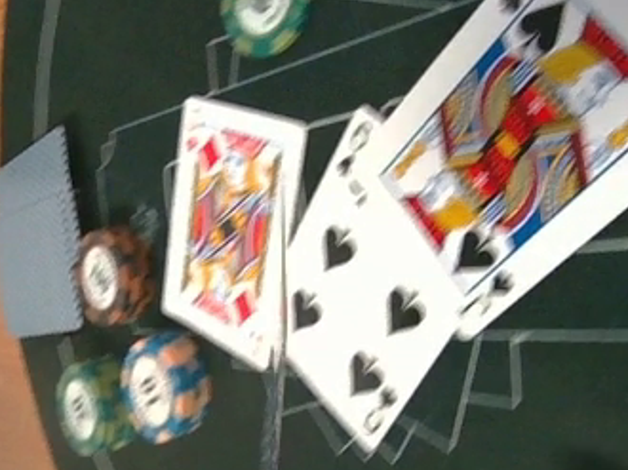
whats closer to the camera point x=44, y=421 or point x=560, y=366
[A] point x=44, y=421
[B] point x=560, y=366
[B]
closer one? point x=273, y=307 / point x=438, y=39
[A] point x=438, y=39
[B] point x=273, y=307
[A]
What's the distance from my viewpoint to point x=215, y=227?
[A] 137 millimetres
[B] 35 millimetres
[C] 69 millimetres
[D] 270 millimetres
[D]
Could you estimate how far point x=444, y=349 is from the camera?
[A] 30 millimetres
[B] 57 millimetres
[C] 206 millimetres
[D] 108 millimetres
[C]
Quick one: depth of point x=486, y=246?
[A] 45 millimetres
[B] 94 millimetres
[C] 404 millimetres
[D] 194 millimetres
[D]
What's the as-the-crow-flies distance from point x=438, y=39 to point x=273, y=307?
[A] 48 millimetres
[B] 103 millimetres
[B]
